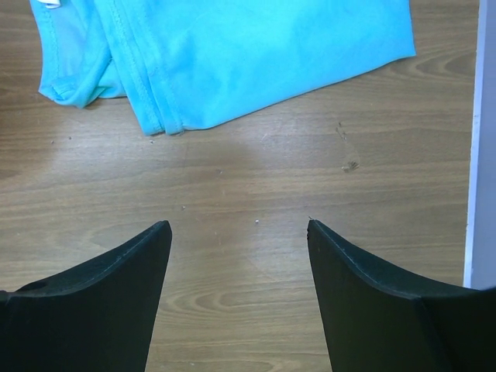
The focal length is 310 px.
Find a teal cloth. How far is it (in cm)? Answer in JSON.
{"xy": [195, 63], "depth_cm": 25.8}
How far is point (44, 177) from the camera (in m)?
0.279
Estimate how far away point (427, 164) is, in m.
0.292
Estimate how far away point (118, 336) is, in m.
0.089
